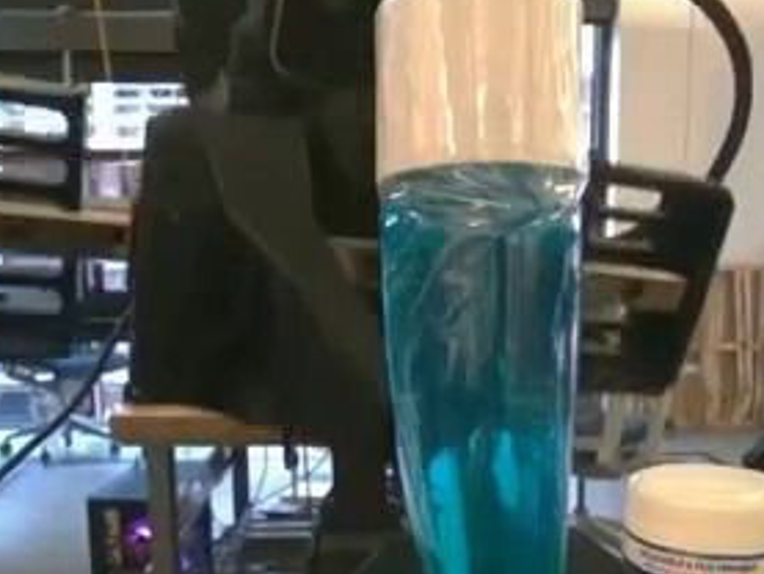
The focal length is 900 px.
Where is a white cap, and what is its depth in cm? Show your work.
Location: (475, 23)
Opposite edges: (375, 76), (576, 68)
Size in the image = √((576 − 375)² + (76 − 68)²) = 201 px
Physical size ≈ 2.1 cm
Distance = focal length × physical size / size in the image = 900 × 2.1 / 201 = 9.4 cm
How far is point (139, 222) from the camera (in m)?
0.17
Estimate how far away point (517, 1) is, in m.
0.09
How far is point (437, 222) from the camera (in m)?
0.09
